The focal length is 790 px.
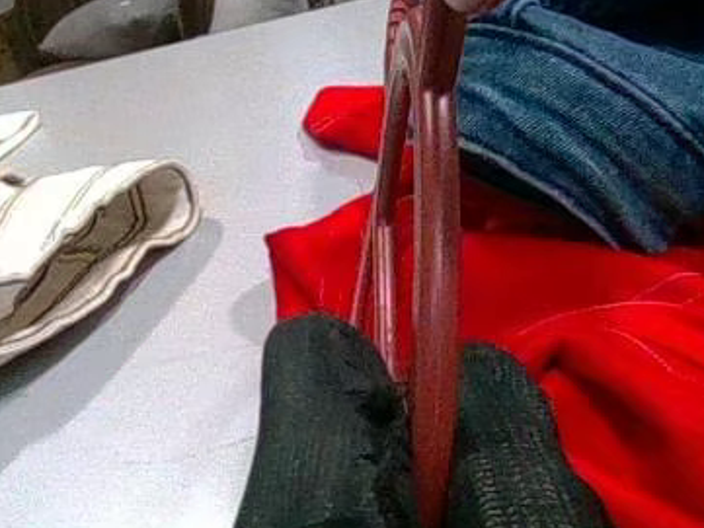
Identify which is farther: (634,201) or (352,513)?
(634,201)

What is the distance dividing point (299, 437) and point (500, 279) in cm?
14.0

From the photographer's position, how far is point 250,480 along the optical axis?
2.61 inches

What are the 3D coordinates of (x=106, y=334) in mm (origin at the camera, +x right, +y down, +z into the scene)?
(-96, 28, 306)

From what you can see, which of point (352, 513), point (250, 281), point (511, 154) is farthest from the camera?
point (250, 281)

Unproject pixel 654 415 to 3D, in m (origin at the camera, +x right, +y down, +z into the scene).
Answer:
(0.057, 0.029, 0.148)

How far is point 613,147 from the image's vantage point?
0.630ft

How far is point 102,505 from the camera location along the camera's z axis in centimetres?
22.6

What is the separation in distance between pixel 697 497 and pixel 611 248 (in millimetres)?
73

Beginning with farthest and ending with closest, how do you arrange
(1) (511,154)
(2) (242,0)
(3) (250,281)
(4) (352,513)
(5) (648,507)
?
(2) (242,0) → (3) (250,281) → (1) (511,154) → (5) (648,507) → (4) (352,513)

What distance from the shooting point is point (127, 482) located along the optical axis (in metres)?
0.232

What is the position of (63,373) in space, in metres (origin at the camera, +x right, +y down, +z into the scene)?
(-0.107, 0.041, 0.288)

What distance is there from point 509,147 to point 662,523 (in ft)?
0.308

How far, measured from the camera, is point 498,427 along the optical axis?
70 mm

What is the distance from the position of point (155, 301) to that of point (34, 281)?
47 millimetres

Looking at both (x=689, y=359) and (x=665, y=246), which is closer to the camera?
(x=689, y=359)

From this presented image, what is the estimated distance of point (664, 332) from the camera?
0.163 m

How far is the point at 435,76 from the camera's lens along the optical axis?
0.258 ft

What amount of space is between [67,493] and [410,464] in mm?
194

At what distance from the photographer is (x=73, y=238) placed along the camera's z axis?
332 mm

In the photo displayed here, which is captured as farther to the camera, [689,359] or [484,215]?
[484,215]

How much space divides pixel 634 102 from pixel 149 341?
0.189 metres

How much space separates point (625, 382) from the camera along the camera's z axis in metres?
0.153
